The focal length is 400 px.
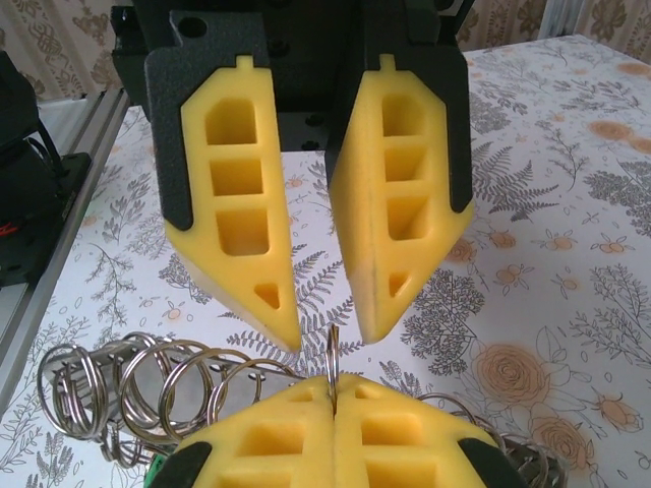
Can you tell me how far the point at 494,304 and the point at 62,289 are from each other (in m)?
0.333

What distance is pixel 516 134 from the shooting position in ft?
1.397

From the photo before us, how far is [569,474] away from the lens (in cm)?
19.4

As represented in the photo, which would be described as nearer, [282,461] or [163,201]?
[282,461]

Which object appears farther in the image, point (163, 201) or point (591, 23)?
point (591, 23)

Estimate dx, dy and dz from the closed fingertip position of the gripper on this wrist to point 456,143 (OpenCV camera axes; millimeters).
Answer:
(29, -59, 1)

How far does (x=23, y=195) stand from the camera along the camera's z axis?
35.5 centimetres

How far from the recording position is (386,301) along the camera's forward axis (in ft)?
0.299

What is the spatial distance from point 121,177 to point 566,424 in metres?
0.453

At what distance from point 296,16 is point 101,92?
661 millimetres

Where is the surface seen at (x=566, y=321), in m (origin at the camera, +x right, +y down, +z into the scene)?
(0.155, 0.051, 0.257)

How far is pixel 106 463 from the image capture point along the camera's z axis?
21.8 cm

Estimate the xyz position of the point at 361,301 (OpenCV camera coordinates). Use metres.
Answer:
(0.009, 0.015, 0.103)

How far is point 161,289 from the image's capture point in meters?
0.309

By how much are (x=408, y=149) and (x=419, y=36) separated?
0.028m

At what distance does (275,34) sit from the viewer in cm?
10.1

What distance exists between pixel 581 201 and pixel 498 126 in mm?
142

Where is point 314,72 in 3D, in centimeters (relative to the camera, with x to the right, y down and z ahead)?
(-0.4, -5.0, 11.5)

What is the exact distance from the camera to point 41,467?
0.220 m

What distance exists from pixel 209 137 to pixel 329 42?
4.5 cm

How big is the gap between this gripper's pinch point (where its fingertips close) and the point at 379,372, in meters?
0.159

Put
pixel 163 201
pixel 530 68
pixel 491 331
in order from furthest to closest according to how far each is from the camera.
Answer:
1. pixel 530 68
2. pixel 491 331
3. pixel 163 201

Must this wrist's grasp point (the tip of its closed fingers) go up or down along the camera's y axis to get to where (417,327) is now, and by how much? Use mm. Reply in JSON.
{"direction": "down", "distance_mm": 20}

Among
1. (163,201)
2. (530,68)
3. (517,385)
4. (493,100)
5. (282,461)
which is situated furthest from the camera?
(530,68)

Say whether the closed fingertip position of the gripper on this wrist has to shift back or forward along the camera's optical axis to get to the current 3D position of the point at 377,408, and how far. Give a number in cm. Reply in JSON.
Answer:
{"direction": "back", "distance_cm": 2.0}

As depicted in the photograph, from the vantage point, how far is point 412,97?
3.66 inches
